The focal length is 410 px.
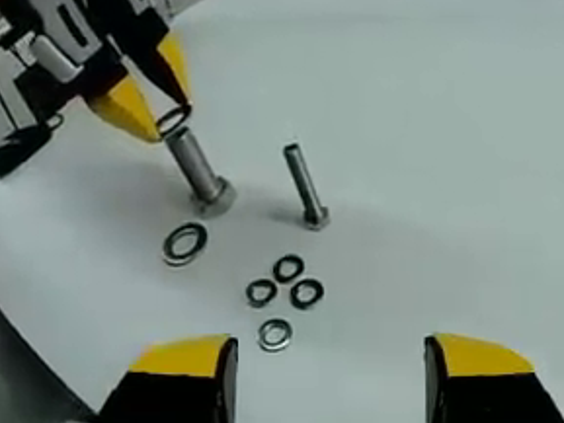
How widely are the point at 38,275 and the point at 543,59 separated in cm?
49.5

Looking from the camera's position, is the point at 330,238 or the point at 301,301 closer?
the point at 301,301

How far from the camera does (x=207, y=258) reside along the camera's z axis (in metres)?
0.270

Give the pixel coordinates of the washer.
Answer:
(174, 119)

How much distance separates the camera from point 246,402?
0.192 metres

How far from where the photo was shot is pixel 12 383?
0.804 ft

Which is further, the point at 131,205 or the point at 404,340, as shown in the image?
the point at 131,205

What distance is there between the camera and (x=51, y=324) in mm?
270

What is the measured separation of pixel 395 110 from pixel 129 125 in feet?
0.677

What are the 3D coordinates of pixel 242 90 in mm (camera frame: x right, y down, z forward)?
(-42, -128, 424)

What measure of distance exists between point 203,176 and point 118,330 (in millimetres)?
122

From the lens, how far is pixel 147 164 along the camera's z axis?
0.381 meters

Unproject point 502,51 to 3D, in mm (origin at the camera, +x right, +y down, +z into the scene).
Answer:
(209, -148, 329)

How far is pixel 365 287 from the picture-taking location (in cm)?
21.8

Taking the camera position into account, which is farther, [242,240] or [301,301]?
[242,240]

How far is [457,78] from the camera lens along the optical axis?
32.2 centimetres

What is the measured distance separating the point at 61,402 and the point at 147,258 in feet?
0.409

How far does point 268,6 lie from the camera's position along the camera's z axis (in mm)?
621
